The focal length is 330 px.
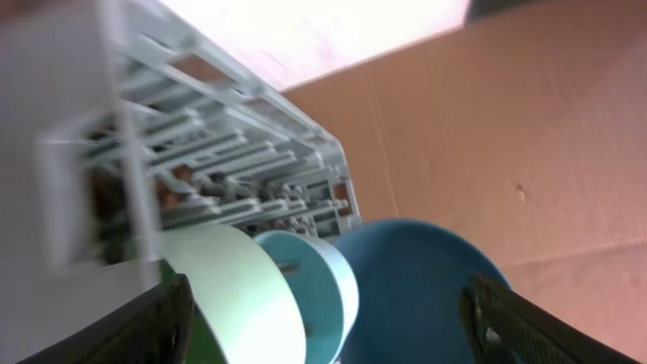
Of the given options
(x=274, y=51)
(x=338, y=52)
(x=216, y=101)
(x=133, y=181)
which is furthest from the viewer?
(x=338, y=52)

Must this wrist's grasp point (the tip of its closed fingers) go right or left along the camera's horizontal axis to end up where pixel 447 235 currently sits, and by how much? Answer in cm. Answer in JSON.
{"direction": "right", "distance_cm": 11.0}

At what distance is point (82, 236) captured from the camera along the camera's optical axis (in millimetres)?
134

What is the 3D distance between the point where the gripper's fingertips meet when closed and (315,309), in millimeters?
180

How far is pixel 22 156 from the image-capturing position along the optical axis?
141mm

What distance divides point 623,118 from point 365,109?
390 millimetres

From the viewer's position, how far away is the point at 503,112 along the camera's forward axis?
53.3 cm

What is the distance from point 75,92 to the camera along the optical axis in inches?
5.42

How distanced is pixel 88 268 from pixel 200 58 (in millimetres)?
154

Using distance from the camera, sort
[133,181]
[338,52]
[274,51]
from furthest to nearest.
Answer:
[338,52] → [274,51] → [133,181]

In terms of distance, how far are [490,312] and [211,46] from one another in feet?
0.741

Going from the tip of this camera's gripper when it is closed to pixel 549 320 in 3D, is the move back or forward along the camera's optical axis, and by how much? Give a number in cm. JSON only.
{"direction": "back", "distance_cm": 3.0}

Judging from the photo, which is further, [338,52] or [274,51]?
[338,52]

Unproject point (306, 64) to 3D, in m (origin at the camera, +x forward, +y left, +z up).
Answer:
(0.569, 0.024, 0.202)

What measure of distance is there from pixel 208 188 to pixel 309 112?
0.354 meters

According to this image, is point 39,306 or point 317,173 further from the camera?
point 317,173

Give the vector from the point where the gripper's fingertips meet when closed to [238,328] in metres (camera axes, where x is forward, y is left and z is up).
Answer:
(0.047, 0.036, -0.029)

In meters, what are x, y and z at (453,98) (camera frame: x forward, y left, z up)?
(0.557, -0.226, 0.140)

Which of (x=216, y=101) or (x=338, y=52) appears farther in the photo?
(x=338, y=52)

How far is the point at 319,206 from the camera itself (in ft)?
1.930

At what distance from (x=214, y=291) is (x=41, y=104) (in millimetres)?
111

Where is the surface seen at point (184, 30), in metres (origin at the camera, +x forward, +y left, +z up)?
(0.198, 0.083, 0.091)

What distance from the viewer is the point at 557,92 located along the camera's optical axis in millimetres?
513

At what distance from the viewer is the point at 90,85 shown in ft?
0.446

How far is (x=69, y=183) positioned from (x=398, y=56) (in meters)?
0.563

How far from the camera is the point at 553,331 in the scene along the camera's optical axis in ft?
0.201

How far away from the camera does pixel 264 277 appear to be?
17.0 centimetres
